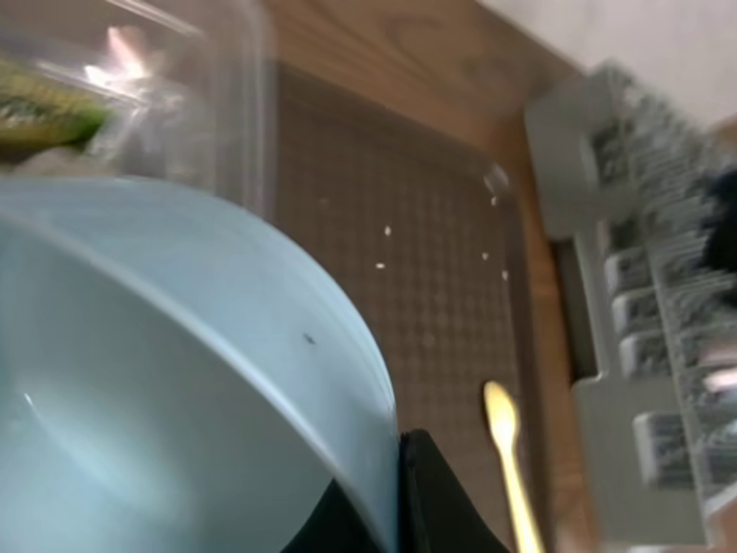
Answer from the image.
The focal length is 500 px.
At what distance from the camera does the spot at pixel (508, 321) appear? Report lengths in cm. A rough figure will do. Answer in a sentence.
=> The spot at pixel (508, 321) sits about 45 cm away.
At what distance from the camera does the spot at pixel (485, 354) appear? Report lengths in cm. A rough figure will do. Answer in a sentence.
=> The spot at pixel (485, 354) sits about 42 cm away.
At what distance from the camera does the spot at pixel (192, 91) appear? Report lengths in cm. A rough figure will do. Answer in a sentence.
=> The spot at pixel (192, 91) sits about 30 cm away.
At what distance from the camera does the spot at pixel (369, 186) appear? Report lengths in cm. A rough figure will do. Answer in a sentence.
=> The spot at pixel (369, 186) sits about 38 cm away.
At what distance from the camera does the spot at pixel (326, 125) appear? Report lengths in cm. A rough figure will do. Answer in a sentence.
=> The spot at pixel (326, 125) sits about 37 cm away.
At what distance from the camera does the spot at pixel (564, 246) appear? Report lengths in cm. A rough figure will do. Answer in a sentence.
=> The spot at pixel (564, 246) sits about 51 cm away.
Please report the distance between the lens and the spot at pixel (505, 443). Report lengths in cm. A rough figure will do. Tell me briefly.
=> Depth: 40 cm.
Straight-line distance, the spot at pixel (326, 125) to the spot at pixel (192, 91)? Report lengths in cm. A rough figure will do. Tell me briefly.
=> ~10 cm
